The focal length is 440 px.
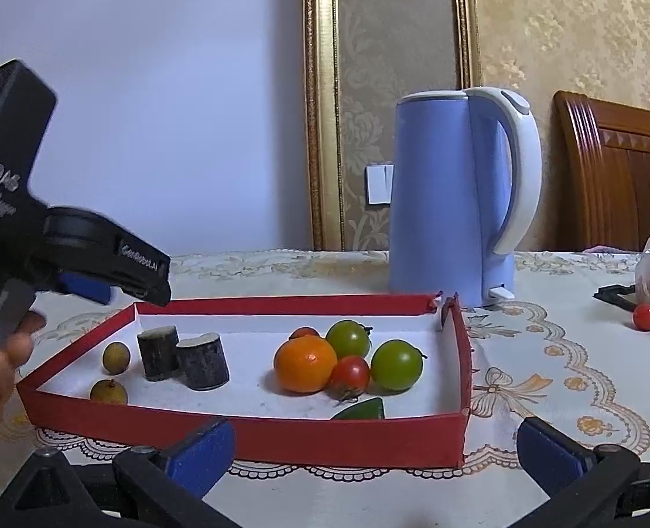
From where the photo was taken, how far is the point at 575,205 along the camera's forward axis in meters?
0.948

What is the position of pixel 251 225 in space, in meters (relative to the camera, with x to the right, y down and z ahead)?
(-0.183, -0.098, 1.080)

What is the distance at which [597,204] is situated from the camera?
0.915 meters

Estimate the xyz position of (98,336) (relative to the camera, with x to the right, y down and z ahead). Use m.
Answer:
(-0.212, 0.061, 0.364)

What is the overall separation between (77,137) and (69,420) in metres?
1.022

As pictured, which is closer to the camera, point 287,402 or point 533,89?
point 287,402

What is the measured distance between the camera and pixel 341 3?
0.897 m

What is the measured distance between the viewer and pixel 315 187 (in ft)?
3.179

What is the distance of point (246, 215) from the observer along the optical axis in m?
1.075

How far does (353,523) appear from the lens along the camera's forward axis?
6.85 inches

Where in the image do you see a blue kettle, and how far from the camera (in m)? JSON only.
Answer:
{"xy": [452, 201], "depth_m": 0.423}

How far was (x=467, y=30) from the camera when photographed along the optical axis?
898 mm

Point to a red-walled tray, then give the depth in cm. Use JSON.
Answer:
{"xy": [288, 442], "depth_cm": 21.1}

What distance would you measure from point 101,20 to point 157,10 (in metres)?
0.173

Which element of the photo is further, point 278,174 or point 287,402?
point 278,174

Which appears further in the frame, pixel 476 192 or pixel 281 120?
pixel 281 120

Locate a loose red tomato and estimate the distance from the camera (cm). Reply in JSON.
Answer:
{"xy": [645, 316], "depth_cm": 33.4}

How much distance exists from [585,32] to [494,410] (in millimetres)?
1188

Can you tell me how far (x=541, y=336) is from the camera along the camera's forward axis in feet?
1.146

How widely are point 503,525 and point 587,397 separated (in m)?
0.138
